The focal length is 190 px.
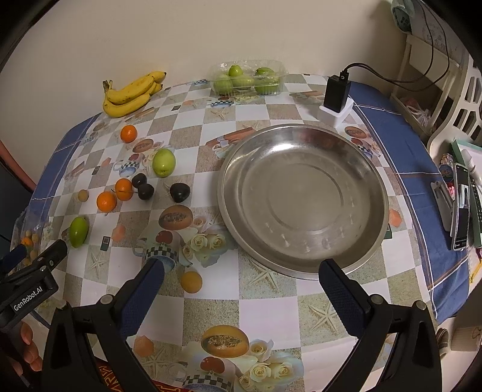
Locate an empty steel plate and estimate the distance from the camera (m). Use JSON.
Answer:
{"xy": [303, 199], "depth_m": 0.245}

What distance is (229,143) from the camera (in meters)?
0.307

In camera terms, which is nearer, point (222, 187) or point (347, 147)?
point (222, 187)

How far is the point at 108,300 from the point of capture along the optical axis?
0.060 metres

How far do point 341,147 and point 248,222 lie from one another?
193mm

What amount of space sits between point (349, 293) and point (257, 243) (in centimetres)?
14.8

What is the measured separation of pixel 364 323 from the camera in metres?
0.054

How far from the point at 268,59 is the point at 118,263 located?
0.609 meters

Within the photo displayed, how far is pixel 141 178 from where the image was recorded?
26.9 centimetres

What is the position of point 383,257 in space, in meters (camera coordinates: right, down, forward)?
(0.197, 0.069, 0.191)

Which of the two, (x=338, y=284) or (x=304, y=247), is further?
(x=304, y=247)

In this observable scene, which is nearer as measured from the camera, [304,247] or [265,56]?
[304,247]

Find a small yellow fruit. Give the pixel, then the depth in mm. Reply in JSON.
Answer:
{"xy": [191, 282], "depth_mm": 191}

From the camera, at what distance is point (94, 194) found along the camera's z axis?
11.58 inches

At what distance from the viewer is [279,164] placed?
275mm

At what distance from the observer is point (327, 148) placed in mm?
271

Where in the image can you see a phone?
(461, 208)

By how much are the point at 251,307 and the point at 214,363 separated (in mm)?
80

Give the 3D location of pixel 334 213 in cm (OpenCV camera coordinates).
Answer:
(12.9, 0.9, 23.1)

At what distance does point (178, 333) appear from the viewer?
17.3 cm
